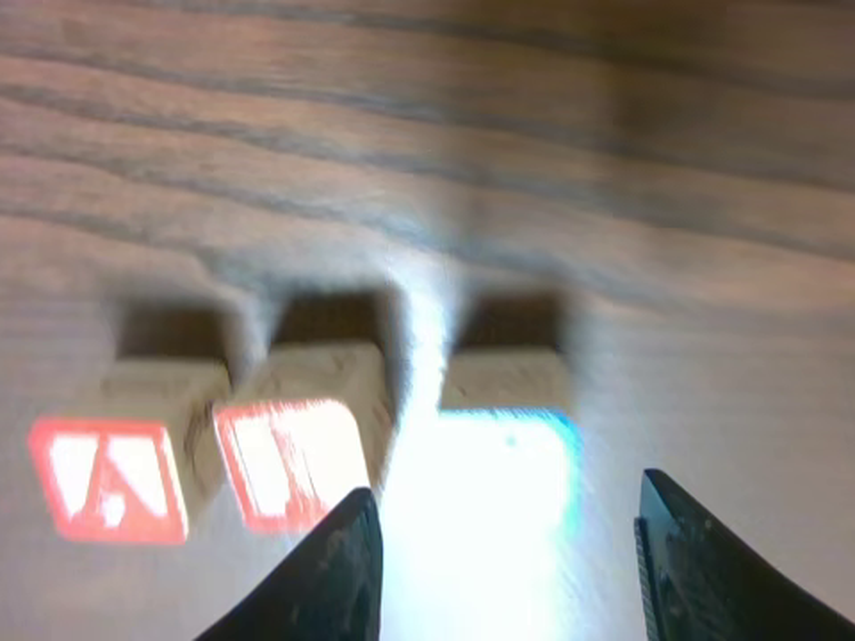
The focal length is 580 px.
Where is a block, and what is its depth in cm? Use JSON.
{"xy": [125, 447], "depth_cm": 12.0}
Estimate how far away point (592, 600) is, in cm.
17.6
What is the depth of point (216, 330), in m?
0.14
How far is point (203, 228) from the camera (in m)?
0.13
